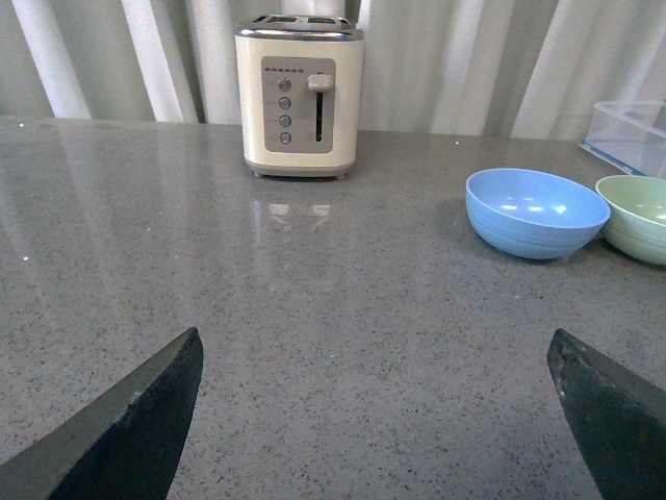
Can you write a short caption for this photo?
A gripper's view of a tabletop with a toaster and bowls.
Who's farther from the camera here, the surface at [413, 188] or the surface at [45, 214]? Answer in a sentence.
I'd go with the surface at [413, 188].
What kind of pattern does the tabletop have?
It has a fine speckled pattern.
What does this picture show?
A cream toaster, a blue bowl, a pale green bowl and a clear plastic container sit on a grey speckled surface in front of a pale curtain, with two dark gripper fingers in the foreground.
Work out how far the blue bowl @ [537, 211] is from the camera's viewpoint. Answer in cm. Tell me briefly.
47.3 cm.
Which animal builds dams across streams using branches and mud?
The beaver
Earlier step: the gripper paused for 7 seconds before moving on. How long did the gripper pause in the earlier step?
It paused for 7 seconds.
